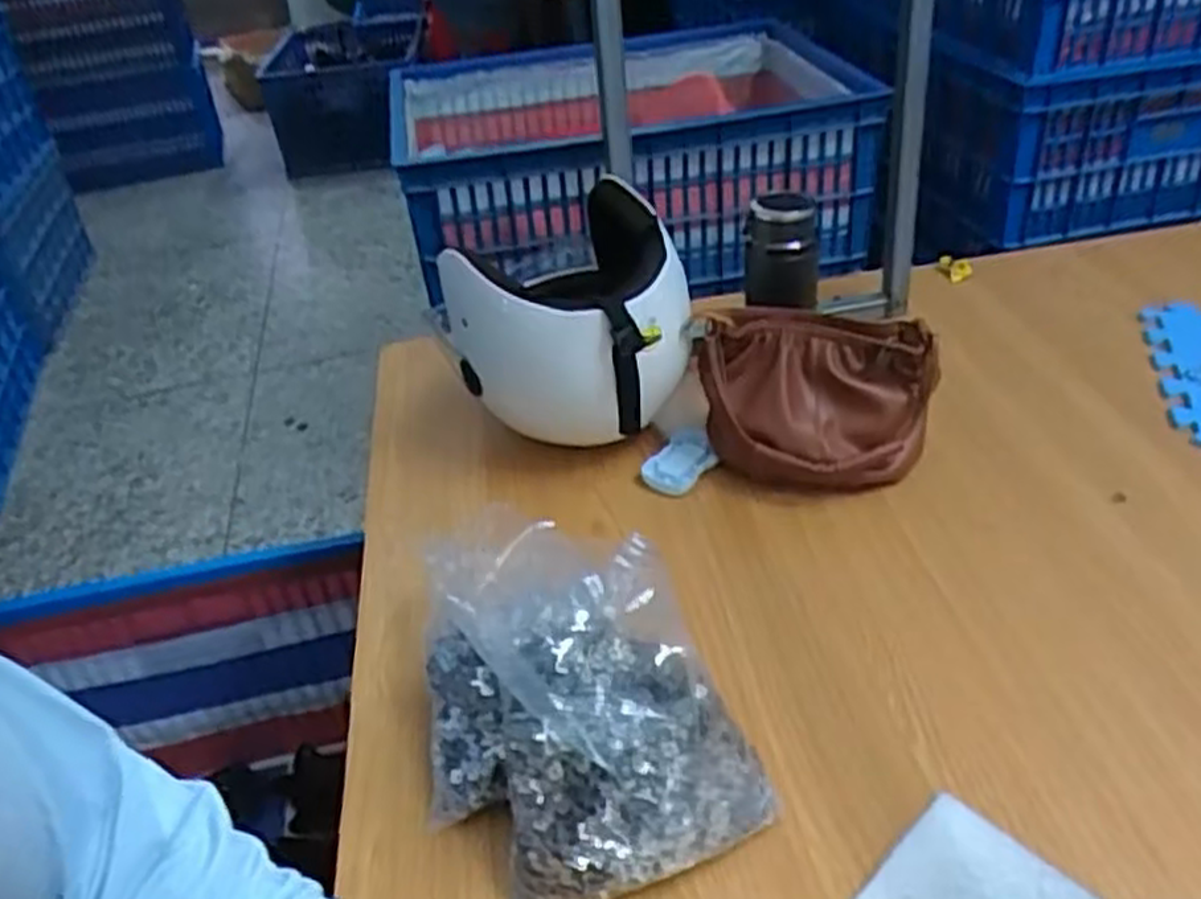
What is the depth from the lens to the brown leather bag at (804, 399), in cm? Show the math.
Edges: (698, 375), (940, 375)
Actual size across the view ≈ 23.1 cm
Size in the image = 940 - 698 = 242 px
Focal length ≈ 960 px
Distance from the camera = focal length × actual size / size in the image = 960 × 23.1 / 242 = 91.6 cm
